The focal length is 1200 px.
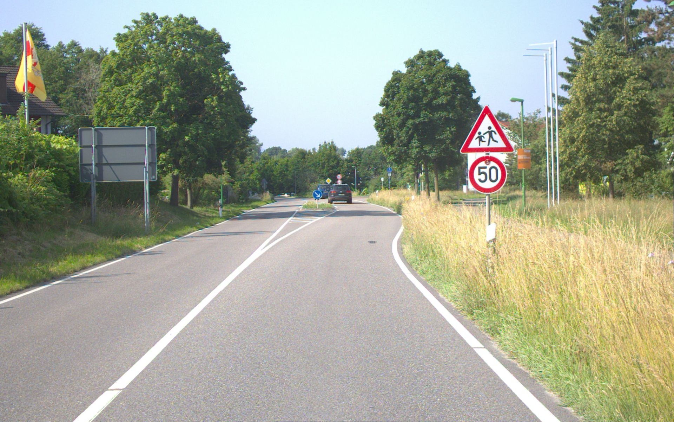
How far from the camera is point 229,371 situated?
9976mm

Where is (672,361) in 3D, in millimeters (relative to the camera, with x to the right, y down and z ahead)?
(1908, 869, 6794)

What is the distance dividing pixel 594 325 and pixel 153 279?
12.3 metres

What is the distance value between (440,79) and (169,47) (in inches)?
900

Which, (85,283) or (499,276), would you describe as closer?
(499,276)

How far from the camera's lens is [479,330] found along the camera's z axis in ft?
42.0

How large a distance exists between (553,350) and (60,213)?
26315 millimetres

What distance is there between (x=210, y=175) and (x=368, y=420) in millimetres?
69562

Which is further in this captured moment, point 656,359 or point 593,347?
point 593,347

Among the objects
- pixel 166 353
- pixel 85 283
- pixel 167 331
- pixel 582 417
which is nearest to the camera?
pixel 582 417

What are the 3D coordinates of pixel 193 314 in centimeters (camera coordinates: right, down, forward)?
(-165, 126, 1411)

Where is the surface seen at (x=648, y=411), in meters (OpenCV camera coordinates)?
(1.86, 1.21, 7.13)

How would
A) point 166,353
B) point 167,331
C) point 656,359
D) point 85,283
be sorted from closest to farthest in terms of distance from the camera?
point 656,359
point 166,353
point 167,331
point 85,283

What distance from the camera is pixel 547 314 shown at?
35.8ft

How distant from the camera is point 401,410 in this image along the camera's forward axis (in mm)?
8256

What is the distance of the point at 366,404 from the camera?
8.51 metres

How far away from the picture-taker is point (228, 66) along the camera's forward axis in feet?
204

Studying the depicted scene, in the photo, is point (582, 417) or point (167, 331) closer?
point (582, 417)

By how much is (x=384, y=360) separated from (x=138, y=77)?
5267 cm

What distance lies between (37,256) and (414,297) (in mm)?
11783

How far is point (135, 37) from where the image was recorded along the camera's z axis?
64.0 metres

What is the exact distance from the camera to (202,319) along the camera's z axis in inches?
540

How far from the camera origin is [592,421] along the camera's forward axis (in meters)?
7.81
